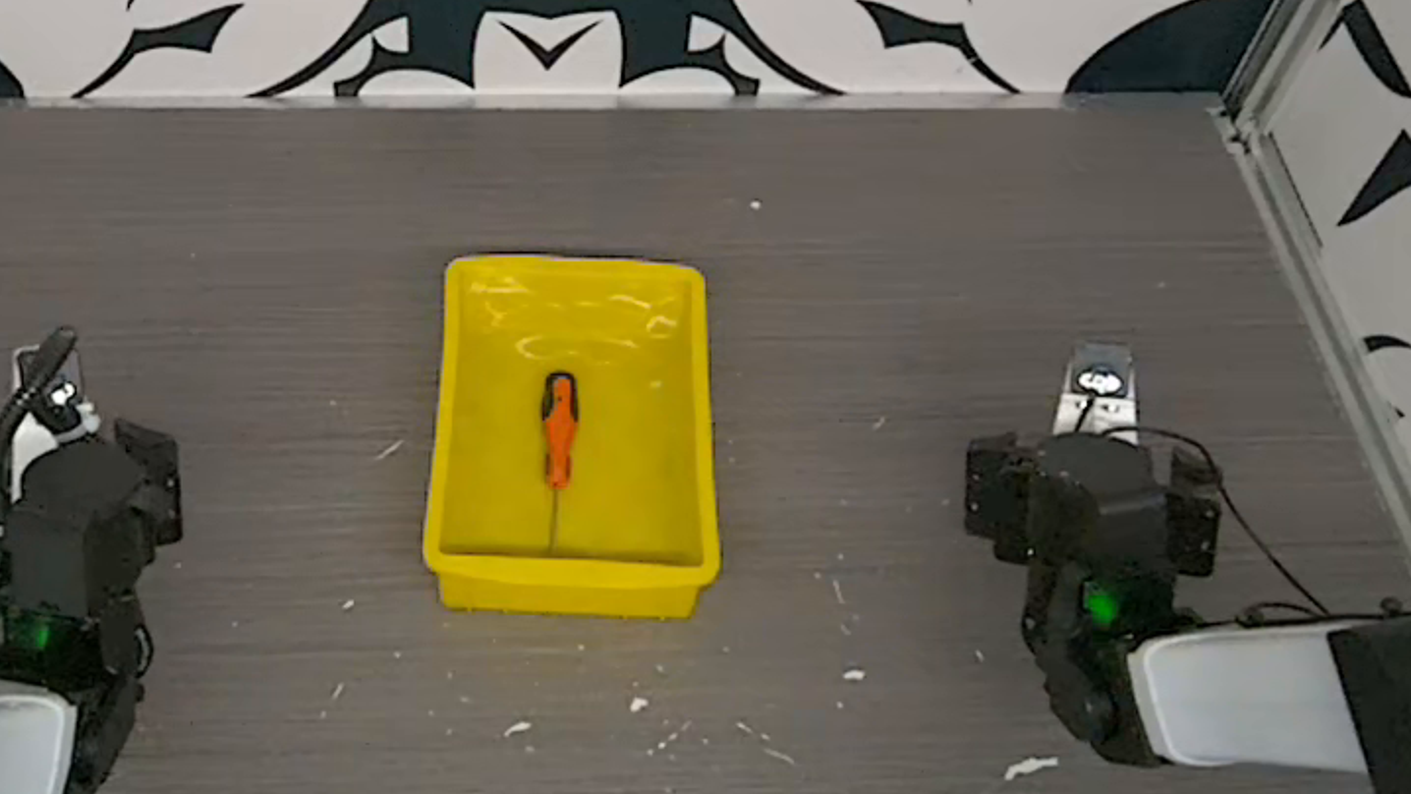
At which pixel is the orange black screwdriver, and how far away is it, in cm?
(561, 397), 102.7 cm
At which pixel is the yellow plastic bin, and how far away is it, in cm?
(629, 529), 99.0 cm
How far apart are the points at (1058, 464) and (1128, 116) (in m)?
0.598
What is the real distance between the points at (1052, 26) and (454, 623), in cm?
69.8
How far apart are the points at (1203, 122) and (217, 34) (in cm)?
82.7
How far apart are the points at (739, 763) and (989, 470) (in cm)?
23.2
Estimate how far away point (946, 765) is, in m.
0.889
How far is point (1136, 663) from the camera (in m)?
0.691
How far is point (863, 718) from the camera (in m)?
0.914
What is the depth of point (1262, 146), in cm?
127.7
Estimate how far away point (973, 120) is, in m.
1.249
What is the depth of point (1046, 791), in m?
0.879
